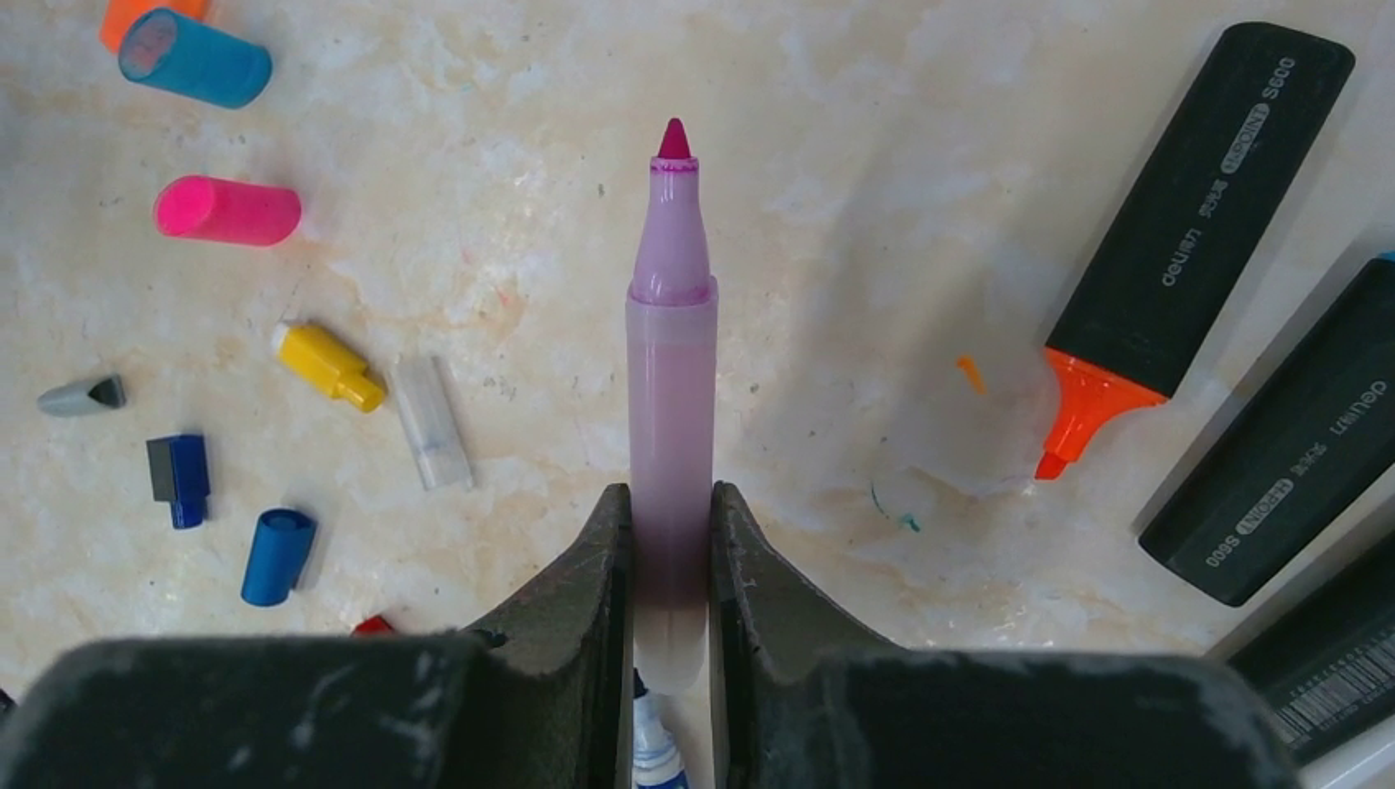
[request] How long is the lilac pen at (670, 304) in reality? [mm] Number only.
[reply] 100
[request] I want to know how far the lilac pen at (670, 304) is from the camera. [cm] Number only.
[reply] 10.4
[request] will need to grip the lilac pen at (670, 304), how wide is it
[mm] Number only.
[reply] 13
